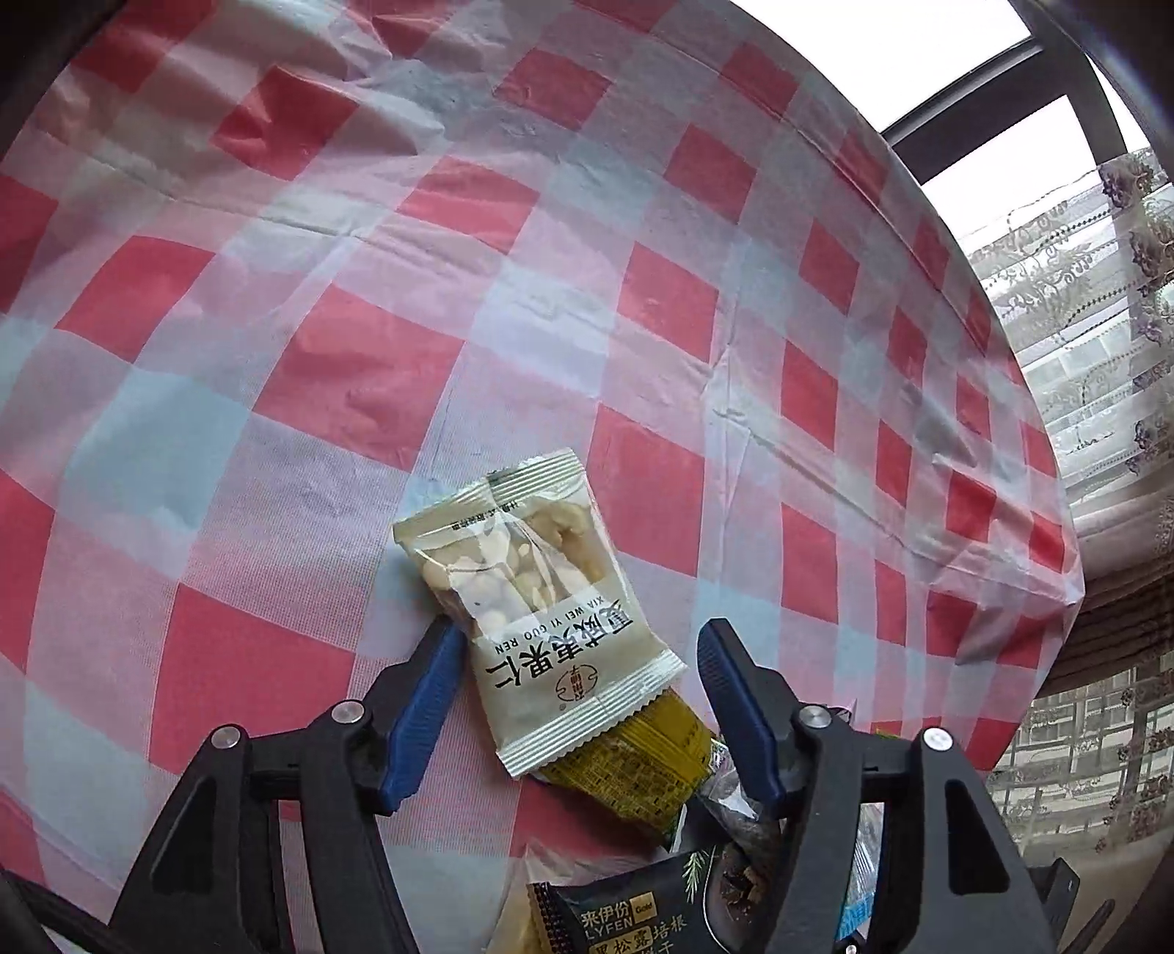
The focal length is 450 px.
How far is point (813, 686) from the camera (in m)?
0.19
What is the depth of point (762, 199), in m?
0.23
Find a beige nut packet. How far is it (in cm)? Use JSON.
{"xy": [515, 555], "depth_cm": 11.8}
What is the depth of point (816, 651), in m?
0.20
